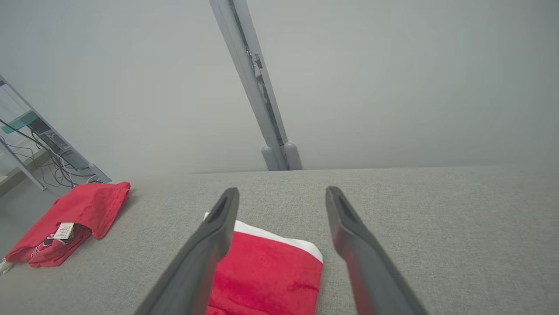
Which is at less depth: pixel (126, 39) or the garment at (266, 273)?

The garment at (266, 273)

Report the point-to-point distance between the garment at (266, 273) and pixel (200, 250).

15.4 centimeters

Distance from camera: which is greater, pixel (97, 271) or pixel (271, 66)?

Pixel (271, 66)

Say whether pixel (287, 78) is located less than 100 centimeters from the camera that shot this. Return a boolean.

True

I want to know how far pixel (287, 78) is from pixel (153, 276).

47.4 centimeters

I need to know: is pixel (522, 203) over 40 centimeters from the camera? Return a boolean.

False

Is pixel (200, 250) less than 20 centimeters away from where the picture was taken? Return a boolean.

True

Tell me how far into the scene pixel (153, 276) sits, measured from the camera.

28.0 centimeters

